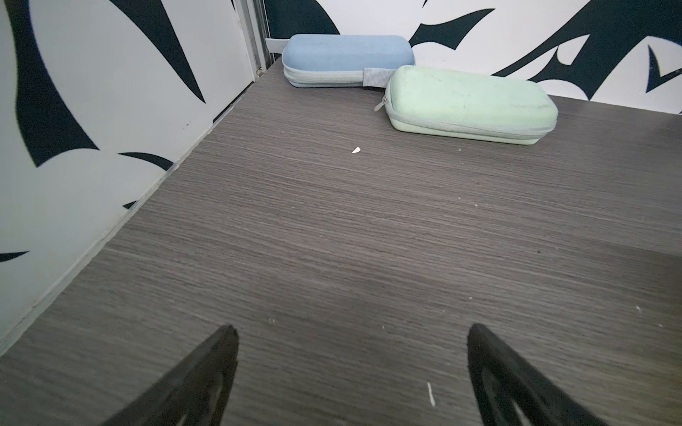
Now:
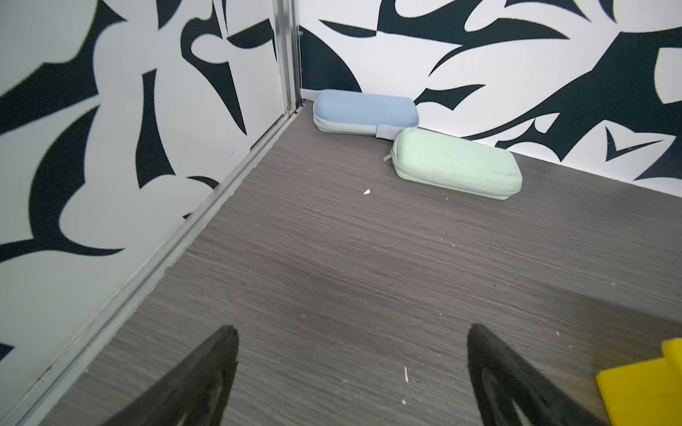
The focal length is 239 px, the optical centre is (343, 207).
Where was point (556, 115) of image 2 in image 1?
[585, 39]
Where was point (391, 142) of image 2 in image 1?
[383, 89]
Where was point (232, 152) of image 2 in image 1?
[186, 123]
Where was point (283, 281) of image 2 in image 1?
[244, 274]
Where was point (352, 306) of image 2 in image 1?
[344, 299]
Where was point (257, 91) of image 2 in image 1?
[211, 44]
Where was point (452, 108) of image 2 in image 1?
[454, 47]
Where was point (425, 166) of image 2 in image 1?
[429, 108]
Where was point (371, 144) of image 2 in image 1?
[358, 96]
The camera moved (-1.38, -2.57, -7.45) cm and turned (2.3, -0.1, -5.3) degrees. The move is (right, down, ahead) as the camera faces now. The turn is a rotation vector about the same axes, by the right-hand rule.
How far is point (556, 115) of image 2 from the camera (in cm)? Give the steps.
In image 1: (585, 39)
Lens distortion: small, but non-square pixels can throw off triangulation
Estimated depth ≈ 41.3 cm
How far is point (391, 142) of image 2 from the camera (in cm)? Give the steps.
In image 1: (383, 89)
Lens distortion: small, but non-square pixels can throw off triangulation
Estimated depth ≈ 42.1 cm
